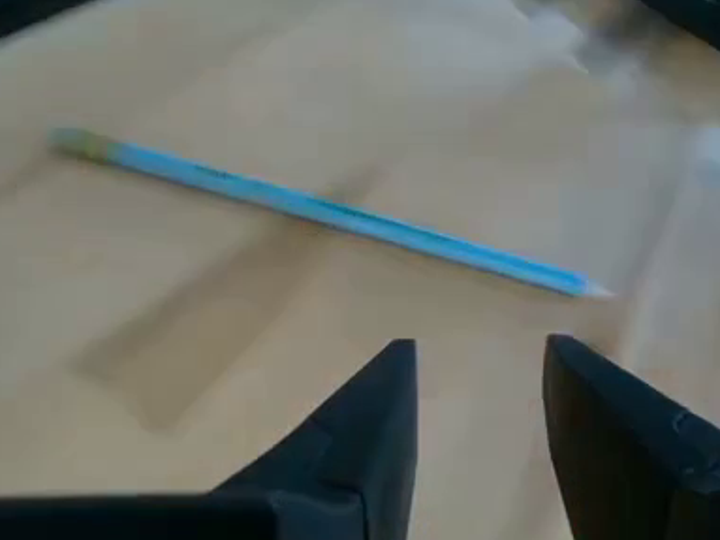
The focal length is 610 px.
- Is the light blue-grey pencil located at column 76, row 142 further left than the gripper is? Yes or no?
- Yes
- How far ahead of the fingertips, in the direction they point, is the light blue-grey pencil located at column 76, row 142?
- 0.090 meters
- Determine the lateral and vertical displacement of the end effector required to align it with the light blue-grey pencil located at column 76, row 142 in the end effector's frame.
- Left by 0.114 meters, then up by 0.023 meters
